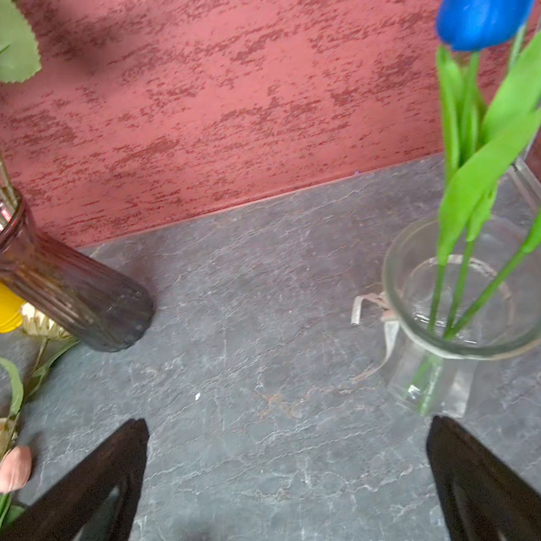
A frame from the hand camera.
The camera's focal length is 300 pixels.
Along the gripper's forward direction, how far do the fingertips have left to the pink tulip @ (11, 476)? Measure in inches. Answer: 6in
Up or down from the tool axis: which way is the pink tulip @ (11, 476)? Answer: down
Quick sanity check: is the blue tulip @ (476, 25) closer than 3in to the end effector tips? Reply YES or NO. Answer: NO
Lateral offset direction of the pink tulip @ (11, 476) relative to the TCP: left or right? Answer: left
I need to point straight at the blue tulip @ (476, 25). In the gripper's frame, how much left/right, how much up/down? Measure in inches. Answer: right: 3in, up: 5in
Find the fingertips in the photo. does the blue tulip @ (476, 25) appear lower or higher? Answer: higher
